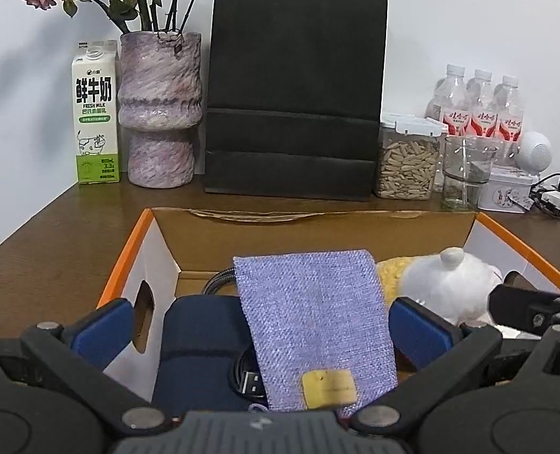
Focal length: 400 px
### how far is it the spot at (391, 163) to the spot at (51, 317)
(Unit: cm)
50.8

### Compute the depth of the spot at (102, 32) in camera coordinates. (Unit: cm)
60.4

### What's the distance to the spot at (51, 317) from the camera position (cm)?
29.8

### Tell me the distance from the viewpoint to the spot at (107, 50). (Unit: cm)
55.0

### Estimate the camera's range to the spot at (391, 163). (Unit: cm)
60.2

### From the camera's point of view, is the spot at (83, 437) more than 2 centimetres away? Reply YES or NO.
YES

